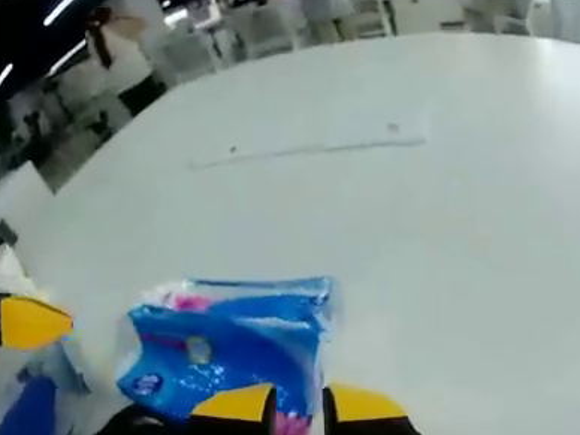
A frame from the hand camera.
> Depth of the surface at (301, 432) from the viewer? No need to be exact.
Around 13 cm.
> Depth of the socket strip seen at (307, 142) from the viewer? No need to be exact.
Around 36 cm.
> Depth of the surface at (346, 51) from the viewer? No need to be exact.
Around 67 cm.
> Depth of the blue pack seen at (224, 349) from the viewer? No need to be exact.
Around 17 cm.
